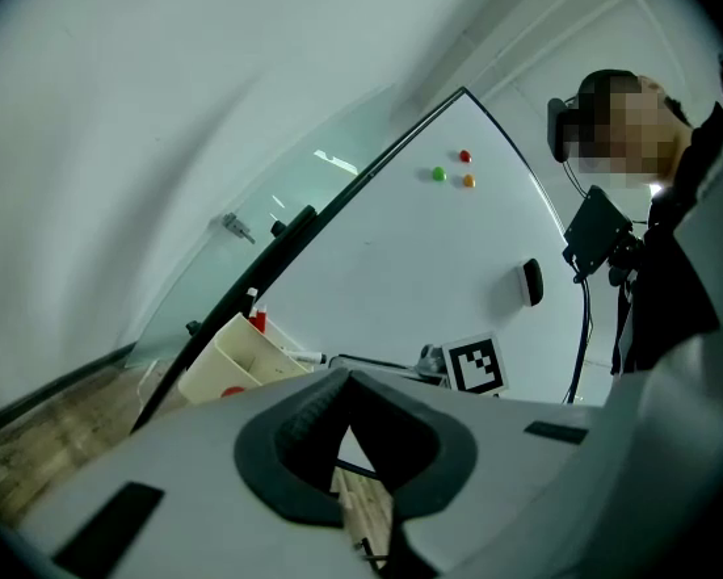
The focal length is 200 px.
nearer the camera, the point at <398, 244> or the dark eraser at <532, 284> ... the point at <398, 244>
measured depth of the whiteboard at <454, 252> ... 35 centimeters
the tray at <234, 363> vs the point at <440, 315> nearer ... the tray at <234, 363>
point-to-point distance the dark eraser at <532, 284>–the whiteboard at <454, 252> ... 23 centimeters
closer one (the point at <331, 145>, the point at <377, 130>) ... the point at <331, 145>
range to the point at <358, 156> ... 117 centimeters
